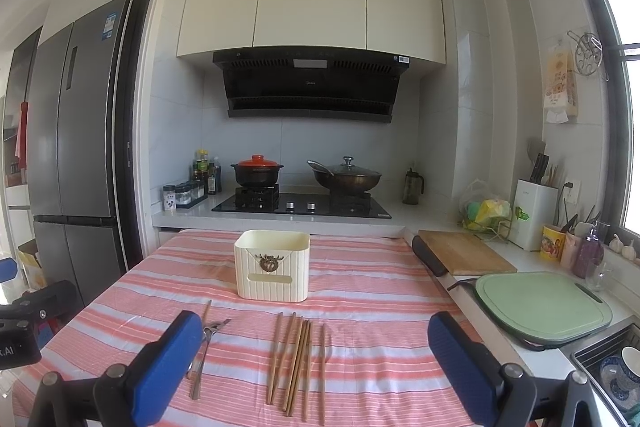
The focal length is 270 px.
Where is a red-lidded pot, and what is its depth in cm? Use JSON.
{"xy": [257, 172], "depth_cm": 121.3}
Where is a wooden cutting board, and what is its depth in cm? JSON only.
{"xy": [463, 253], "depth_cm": 70.8}
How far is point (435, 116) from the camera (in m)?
1.197
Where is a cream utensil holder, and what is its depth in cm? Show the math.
Pixel: (270, 259)
Edges: (235, 264), (308, 267)
Apparent span = sqrt((308 - 235)**2 + (267 - 264)**2) = 73 px
Physical span ~ 15.9 cm
Depth = focal length * physical span / apparent span = 270 * 15.9 / 73 = 58.8 cm
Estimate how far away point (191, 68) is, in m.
1.173
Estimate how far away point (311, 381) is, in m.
0.384
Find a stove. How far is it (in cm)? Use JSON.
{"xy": [272, 201], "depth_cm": 126.0}
